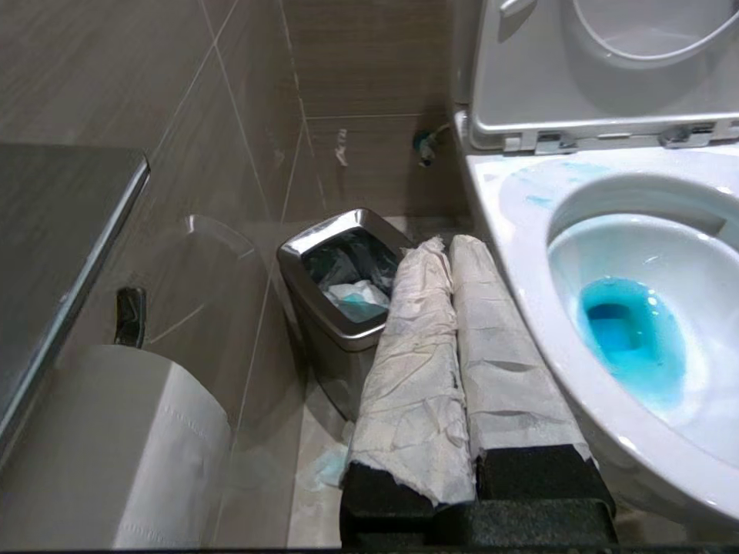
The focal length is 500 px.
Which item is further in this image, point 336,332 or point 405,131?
point 405,131

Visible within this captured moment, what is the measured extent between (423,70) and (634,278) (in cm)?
53.5

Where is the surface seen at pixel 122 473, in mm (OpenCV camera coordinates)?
(-100, 80, 205)

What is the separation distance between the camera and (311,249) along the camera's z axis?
0.731 m

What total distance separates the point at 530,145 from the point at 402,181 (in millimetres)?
504

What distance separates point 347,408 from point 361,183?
518 millimetres

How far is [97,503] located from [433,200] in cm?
100.6

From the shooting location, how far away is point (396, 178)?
1100 mm

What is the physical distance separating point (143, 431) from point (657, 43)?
63.3 centimetres

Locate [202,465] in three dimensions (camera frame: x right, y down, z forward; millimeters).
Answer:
(-82, 93, 248)

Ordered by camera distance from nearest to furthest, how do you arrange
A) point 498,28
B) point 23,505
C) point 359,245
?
point 23,505, point 498,28, point 359,245

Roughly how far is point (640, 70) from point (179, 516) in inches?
24.32

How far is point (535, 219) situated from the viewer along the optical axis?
1.842ft

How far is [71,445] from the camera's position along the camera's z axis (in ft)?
0.674

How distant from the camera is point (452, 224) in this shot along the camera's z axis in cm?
116.8

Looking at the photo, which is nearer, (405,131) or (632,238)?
(632,238)

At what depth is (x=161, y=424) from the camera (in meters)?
0.223

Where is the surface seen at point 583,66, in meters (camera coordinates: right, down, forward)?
(0.244, -0.240, 0.555)

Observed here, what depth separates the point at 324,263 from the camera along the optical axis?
0.763 m

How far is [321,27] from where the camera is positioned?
878 millimetres

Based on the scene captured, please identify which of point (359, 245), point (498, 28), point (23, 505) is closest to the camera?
point (23, 505)

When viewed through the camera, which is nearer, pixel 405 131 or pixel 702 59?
pixel 702 59

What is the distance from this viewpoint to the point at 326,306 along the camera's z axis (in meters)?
0.658
